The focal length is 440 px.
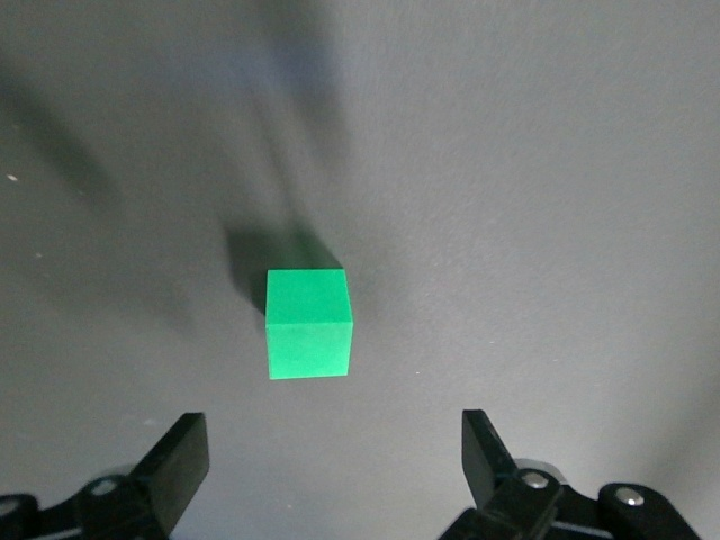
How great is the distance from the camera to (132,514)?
8.9 centimetres

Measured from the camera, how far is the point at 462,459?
0.15 m

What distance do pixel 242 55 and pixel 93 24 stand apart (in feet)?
0.14

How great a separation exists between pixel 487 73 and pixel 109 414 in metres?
0.26

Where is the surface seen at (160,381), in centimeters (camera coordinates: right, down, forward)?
(-11.0, 5.8, 23.4)

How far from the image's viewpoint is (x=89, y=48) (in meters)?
0.13

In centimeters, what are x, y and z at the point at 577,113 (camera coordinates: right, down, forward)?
(8.3, -6.3, 16.7)

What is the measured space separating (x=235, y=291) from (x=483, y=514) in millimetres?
148

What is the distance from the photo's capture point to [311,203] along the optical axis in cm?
17.7

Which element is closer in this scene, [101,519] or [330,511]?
[101,519]

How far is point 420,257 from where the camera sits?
0.668ft

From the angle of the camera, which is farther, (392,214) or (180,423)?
(392,214)

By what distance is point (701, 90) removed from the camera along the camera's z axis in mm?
168

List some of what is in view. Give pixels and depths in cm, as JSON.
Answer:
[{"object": "green cube", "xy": [309, 323], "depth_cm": 17.4}]

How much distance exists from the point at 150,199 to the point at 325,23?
9.1cm

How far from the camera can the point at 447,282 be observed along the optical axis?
0.22 m

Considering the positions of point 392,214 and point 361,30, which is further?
point 392,214

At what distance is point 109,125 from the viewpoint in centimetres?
14.6
